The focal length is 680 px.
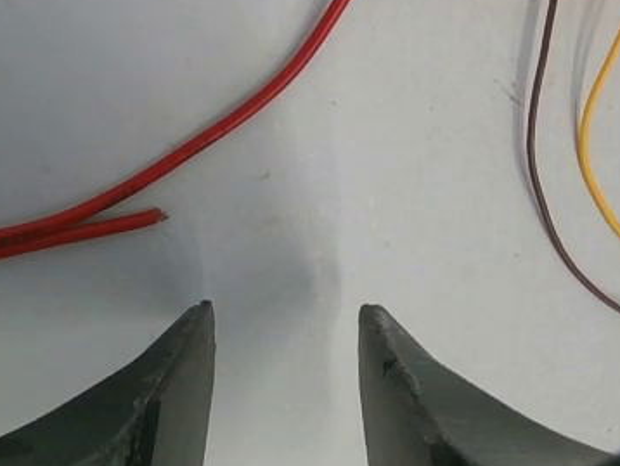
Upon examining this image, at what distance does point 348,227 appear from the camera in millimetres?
166

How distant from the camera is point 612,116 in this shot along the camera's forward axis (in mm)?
190

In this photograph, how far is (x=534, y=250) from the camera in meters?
0.190

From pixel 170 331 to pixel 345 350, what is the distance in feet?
0.195

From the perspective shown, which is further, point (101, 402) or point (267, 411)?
point (267, 411)

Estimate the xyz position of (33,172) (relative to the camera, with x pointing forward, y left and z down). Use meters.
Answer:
(0.135, 0.056, -0.012)

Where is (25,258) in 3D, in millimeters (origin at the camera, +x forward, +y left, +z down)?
(138, 59, 5)

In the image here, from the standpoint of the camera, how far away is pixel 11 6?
12.8 cm

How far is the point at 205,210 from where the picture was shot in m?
0.151

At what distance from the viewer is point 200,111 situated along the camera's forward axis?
146 millimetres

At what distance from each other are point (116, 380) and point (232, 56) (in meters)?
0.077

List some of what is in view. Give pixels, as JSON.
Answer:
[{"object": "red wire", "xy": [251, 110]}]

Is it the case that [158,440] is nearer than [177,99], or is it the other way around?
[158,440]

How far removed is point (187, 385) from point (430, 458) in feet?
0.156

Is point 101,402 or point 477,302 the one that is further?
point 477,302

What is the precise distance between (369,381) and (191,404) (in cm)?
3.5

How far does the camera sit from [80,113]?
0.137 meters

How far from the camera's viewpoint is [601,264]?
20.1 cm
